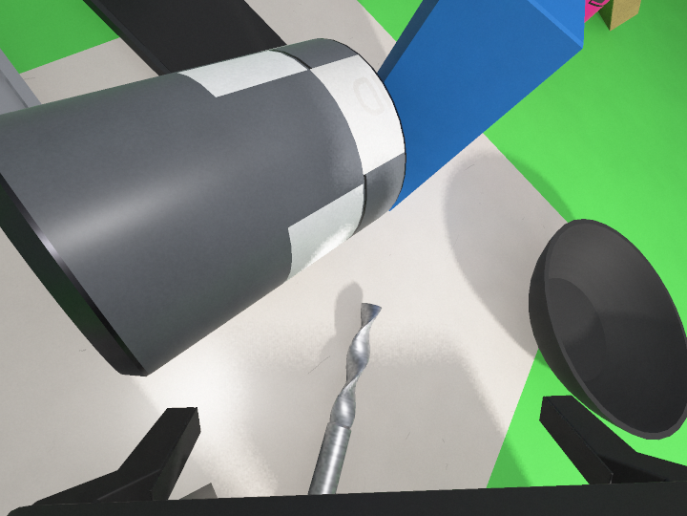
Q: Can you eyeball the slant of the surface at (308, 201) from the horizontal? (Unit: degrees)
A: 41°.
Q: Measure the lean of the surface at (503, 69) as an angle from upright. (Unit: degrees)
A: 0°.
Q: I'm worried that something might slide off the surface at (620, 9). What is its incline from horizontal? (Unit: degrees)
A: 90°.
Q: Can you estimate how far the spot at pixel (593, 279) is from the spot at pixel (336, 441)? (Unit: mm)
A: 204 millimetres.
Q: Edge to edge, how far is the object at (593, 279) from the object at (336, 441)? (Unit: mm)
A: 82 millimetres.
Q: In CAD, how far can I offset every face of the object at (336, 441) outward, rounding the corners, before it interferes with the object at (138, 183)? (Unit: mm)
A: 34 millimetres.
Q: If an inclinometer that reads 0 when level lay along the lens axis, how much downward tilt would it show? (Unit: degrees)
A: 59°.
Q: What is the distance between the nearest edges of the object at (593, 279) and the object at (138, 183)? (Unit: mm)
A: 94 millimetres.
